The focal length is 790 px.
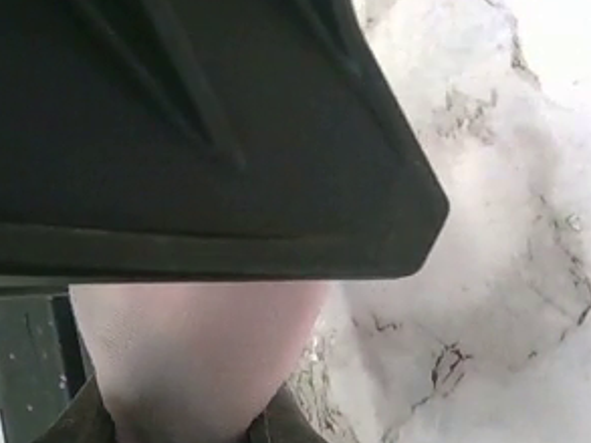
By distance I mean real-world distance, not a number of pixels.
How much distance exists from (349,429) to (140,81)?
0.165 m

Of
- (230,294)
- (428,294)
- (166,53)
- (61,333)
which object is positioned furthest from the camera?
(61,333)

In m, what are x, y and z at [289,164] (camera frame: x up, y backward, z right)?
(0.006, -0.082, -0.001)

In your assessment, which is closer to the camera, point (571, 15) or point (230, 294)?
point (230, 294)

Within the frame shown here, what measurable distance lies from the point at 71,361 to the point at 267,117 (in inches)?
9.29

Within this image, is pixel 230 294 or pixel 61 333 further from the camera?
pixel 61 333

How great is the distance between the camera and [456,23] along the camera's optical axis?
0.200 meters

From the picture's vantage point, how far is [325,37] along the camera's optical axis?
0.287ft

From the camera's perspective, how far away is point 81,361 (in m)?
0.294

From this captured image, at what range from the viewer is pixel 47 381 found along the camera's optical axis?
0.968 ft

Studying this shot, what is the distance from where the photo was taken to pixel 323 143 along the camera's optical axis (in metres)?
0.086

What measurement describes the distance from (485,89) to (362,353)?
2.94 inches

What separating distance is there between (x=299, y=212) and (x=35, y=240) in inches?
1.21

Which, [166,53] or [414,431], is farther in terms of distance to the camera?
[414,431]

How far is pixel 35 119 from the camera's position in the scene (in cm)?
6.2

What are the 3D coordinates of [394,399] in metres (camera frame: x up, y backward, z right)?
(-0.047, -0.209, 0.026)

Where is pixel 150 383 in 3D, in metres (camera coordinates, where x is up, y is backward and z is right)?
(-0.022, -0.106, -0.020)

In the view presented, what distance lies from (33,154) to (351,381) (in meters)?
0.166

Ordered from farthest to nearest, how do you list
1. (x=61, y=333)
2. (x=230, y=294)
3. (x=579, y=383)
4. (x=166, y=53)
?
(x=61, y=333) → (x=579, y=383) → (x=230, y=294) → (x=166, y=53)

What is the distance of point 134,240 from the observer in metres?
0.067

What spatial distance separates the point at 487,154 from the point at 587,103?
0.081ft

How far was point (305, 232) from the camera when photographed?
8.2cm

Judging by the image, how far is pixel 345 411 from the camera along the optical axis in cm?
21.7
